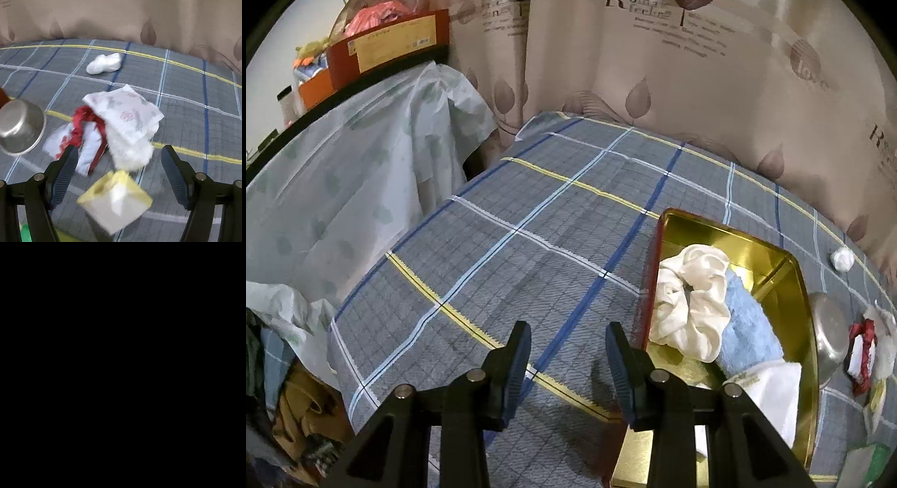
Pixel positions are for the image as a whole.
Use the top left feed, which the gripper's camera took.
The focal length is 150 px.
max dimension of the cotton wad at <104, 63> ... 77 mm
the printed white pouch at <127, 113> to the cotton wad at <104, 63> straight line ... 177 mm
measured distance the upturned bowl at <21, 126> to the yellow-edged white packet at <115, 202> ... 190 mm
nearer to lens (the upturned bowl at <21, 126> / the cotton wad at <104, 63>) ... The upturned bowl
